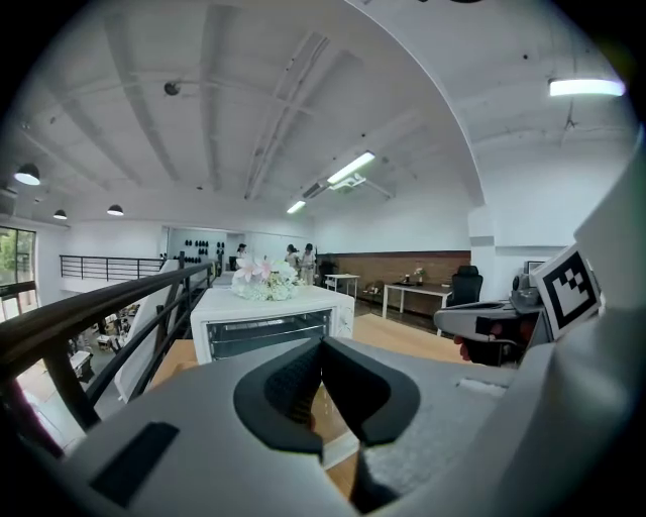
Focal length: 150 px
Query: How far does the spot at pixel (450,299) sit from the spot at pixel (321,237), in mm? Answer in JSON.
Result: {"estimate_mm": 4582}
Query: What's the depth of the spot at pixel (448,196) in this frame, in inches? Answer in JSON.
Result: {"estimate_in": 91.6}
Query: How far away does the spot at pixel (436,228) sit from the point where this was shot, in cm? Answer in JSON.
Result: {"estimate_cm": 257.5}
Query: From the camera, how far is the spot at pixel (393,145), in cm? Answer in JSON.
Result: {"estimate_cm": 224.4}
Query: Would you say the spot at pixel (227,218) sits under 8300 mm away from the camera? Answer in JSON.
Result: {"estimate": true}
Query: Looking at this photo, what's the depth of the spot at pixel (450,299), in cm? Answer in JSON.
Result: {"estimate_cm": 204.2}
